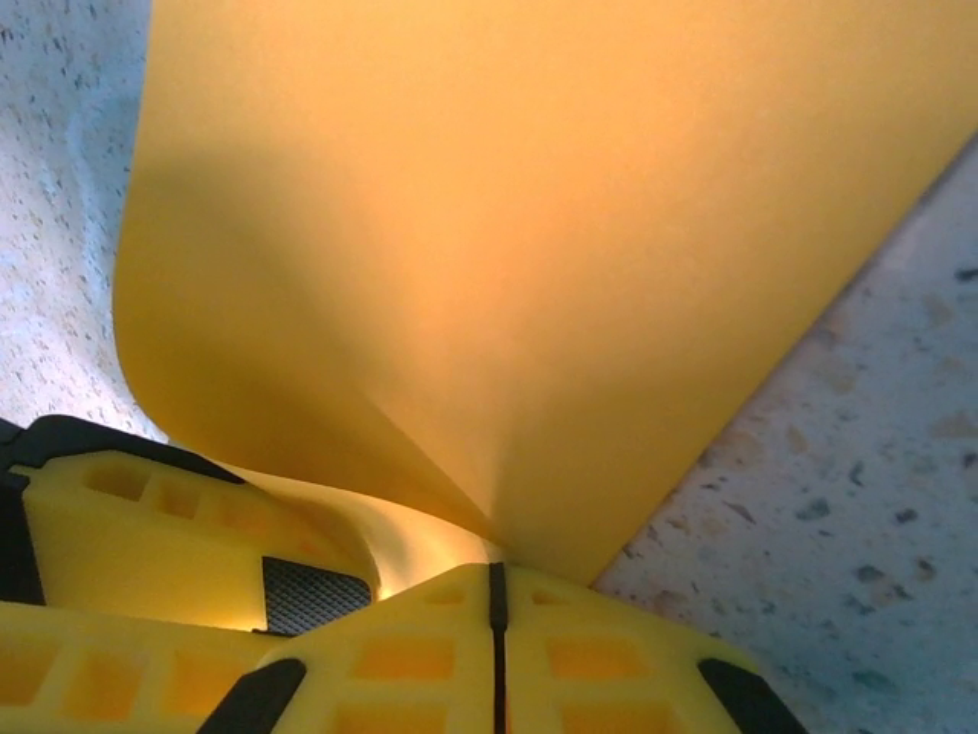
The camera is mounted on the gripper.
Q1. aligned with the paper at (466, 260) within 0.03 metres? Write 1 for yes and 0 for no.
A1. 0

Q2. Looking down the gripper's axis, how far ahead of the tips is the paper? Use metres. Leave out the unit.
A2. 0.006

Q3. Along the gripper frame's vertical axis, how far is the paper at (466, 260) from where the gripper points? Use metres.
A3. up by 0.052

